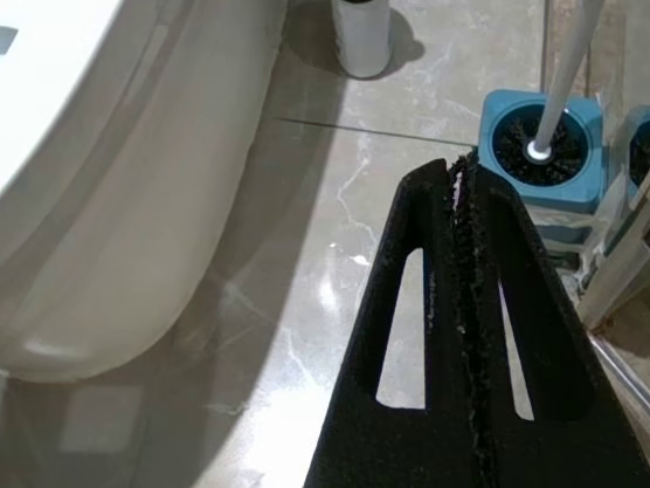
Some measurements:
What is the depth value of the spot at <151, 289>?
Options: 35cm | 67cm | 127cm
67cm
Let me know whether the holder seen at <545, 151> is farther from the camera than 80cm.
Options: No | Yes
No
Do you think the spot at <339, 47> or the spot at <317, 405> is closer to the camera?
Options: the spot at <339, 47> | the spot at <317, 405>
the spot at <317, 405>
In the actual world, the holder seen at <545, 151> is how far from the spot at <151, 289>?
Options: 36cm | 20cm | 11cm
36cm
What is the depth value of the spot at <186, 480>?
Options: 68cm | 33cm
68cm
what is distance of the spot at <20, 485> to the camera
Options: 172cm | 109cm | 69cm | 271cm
69cm
